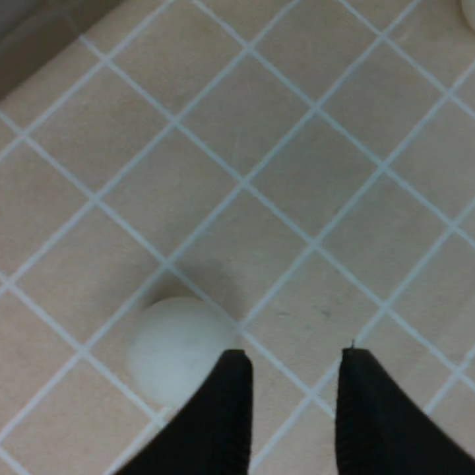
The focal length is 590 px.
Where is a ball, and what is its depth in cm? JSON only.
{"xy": [174, 346], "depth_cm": 20.7}
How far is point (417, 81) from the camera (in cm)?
27.1
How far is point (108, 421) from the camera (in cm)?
23.0
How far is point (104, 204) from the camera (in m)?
0.246
